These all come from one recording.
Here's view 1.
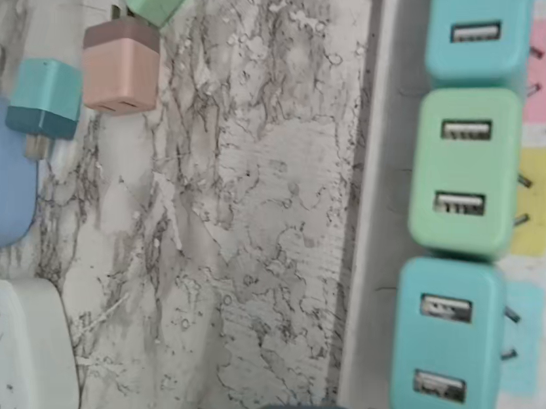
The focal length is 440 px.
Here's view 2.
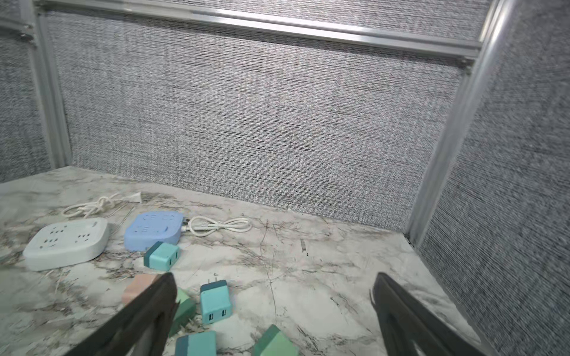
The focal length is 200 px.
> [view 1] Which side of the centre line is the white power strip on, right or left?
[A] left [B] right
A
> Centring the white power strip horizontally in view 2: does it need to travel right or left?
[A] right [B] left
A
